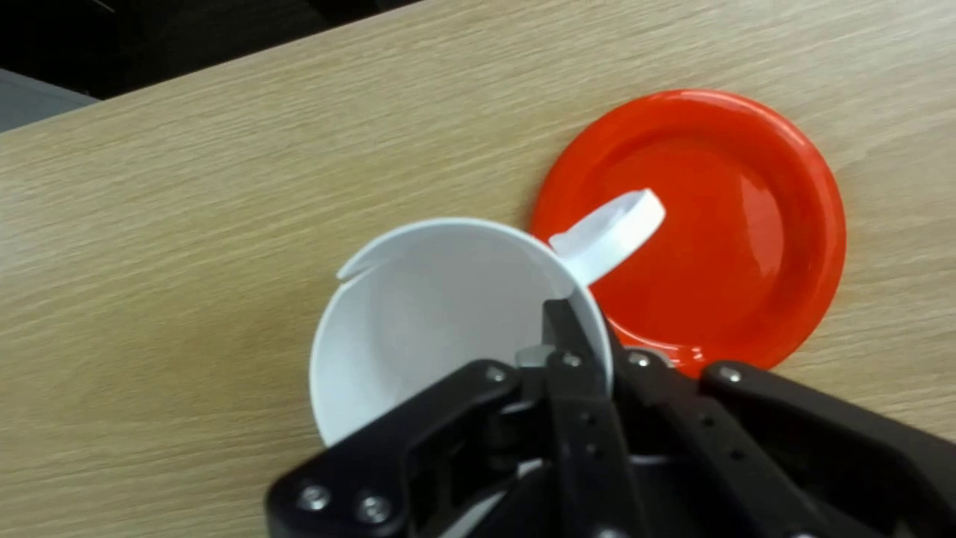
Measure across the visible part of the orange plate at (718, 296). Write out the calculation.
True size: about 13.3 cm
Opposite edges: (609, 112), (800, 343)
Apparent size = sqrt((800 - 609)^2 + (343 - 112)^2) = 300 px
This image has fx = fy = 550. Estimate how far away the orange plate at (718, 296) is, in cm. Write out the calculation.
Depth = focal length * true size / apparent size = 550 * 13.3 / 300 = 24.4 cm
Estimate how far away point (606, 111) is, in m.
0.253
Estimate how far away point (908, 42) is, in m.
0.240
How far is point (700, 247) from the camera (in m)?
0.251
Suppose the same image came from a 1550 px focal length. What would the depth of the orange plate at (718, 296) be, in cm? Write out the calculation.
Depth = focal length * true size / apparent size = 1550 * 13.3 / 300 = 68.7 cm
